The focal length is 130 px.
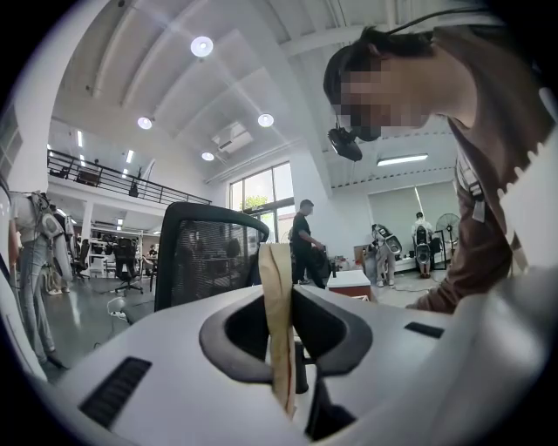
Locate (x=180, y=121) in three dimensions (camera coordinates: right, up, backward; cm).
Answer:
(-349.2, 351.9, -327.2)

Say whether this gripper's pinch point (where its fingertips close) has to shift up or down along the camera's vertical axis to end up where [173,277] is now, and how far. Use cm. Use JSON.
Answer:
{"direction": "down", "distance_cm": 8.4}

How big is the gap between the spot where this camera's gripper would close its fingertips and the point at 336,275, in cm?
164.2

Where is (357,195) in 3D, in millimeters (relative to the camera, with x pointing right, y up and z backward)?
(2335, 796, -3625)

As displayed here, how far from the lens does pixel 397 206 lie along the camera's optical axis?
3.201 meters

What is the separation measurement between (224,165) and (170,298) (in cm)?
632.3

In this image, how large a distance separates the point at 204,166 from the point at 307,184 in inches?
190.91

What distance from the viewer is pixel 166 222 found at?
0.223 metres

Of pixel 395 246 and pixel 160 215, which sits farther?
pixel 160 215

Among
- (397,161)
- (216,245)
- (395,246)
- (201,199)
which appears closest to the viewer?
(216,245)

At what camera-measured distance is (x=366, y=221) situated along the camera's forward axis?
3.474 meters

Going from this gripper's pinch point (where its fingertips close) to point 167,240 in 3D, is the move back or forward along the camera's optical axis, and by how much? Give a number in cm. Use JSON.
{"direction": "forward", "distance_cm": 12.0}

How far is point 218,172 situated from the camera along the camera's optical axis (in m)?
5.546

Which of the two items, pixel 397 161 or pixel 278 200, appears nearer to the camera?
pixel 397 161

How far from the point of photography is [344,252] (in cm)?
361.8

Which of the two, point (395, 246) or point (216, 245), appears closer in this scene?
point (216, 245)

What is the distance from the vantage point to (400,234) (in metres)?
3.105

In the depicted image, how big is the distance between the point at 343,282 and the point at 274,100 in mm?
4660

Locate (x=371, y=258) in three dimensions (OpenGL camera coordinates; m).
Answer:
(2.477, -0.998, -3.107)

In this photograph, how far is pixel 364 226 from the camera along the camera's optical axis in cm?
348.1

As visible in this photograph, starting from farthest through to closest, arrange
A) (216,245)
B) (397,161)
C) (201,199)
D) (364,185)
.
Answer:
1. (201,199)
2. (364,185)
3. (397,161)
4. (216,245)

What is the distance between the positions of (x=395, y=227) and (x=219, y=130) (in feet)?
22.125

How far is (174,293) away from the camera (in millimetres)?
262

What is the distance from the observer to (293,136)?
4443 mm

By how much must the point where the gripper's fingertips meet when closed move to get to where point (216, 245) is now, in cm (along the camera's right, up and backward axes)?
(-19.5, -1.5, -24.9)

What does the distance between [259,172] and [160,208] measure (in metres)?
4.132

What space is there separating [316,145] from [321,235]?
107.69 inches
